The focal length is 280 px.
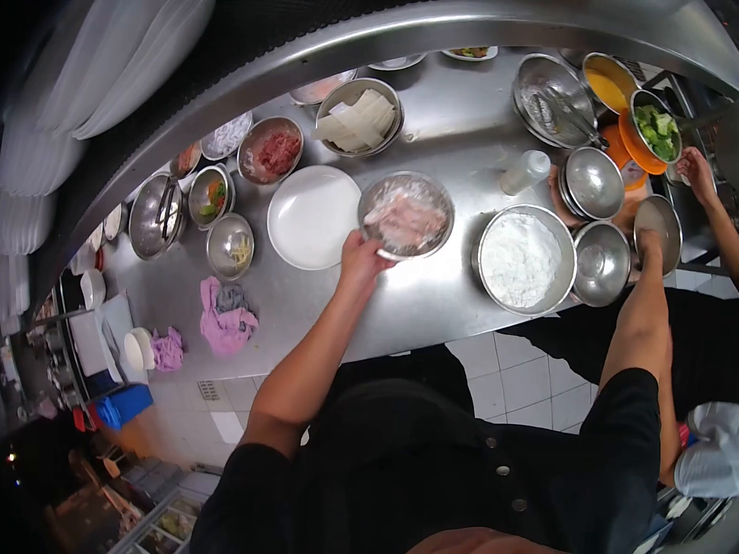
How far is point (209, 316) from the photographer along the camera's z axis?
2.180 ft

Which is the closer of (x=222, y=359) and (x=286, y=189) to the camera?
(x=286, y=189)

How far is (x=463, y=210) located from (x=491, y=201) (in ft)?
0.22

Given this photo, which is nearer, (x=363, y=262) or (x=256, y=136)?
(x=363, y=262)

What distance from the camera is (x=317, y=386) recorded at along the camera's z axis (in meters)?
0.39

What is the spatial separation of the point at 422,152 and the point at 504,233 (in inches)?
10.25

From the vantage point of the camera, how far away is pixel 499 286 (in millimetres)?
527

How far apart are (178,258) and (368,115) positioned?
683 millimetres

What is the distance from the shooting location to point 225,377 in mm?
779

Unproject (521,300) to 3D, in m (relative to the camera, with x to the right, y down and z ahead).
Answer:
(0.294, 0.046, 0.495)

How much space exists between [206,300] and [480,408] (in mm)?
1574

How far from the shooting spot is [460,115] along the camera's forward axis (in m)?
0.54

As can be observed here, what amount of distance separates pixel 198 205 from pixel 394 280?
1.879 feet

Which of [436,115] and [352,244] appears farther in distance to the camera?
[436,115]

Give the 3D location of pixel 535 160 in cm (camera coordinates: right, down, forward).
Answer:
(26.9, -19.7, 38.2)

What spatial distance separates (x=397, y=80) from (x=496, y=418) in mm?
1827

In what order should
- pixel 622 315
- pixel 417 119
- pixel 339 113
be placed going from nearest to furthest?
pixel 622 315 < pixel 339 113 < pixel 417 119

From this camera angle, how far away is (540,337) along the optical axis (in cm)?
111.6

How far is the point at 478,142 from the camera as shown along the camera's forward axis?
1.823 feet

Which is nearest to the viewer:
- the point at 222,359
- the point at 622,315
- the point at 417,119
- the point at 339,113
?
the point at 622,315

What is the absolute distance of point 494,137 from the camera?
1.797ft

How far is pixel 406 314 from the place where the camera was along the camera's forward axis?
24.37 inches

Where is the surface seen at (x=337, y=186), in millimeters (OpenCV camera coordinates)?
(-72, -194, 587)
